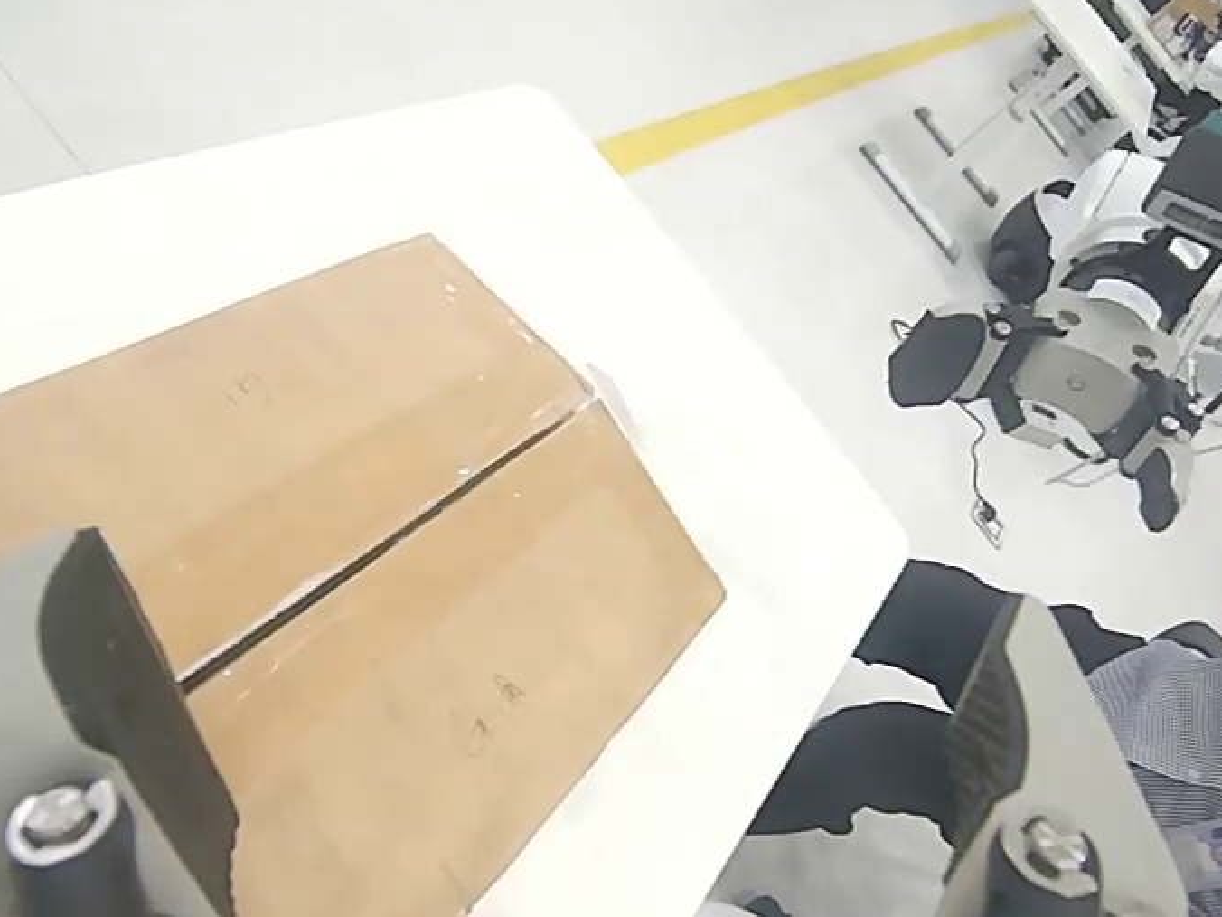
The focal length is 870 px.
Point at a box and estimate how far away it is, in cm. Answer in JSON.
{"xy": [411, 574], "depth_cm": 34.2}
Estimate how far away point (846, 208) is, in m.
2.71
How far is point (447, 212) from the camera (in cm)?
68.7
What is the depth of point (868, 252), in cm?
266.4
